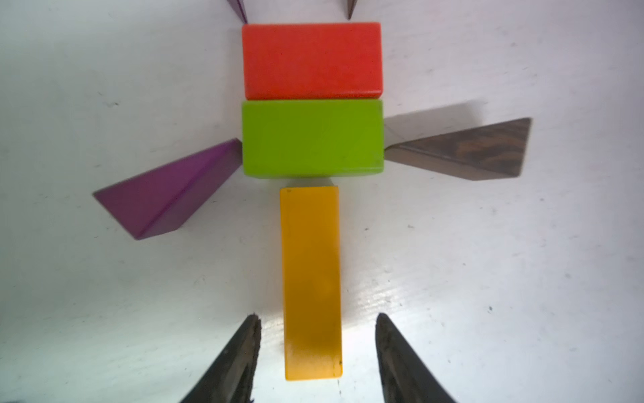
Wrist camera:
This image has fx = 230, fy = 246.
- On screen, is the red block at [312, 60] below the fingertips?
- Nope.
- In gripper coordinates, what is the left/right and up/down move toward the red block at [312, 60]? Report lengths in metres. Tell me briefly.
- Go 0.003 m to the left and 0.093 m up.
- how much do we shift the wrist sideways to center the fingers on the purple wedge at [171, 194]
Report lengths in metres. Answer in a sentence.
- Seen from the wrist camera, the purple wedge at [171, 194] is offset from the fingertips by 0.062 m to the left.
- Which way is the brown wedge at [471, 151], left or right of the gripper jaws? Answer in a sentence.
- Aligning the TCP with the brown wedge at [471, 151] requires a shift to the right.
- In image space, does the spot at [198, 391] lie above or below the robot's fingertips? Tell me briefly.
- The spot at [198, 391] appears below the robot's fingertips in the 2D image.
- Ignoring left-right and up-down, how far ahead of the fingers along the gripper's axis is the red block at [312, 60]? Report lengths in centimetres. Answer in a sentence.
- The forward offset of the red block at [312, 60] from the gripper's fingertips along the tool axis is 4.9 cm.
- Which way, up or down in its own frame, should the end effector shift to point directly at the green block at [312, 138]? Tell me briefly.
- Shift up.
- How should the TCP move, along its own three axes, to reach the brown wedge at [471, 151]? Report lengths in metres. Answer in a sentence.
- Shift 0.068 m to the right, 0.060 m up and 0.037 m forward.
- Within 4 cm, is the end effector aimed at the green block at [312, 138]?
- Nope
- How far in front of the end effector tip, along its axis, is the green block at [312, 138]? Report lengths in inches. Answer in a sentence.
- In the gripper's forward direction, the gap from the tips to the green block at [312, 138] measures 1.4 in.
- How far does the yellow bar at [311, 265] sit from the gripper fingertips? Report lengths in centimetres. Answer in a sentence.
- The separation between the fingertips and the yellow bar at [311, 265] measures 2.4 cm.
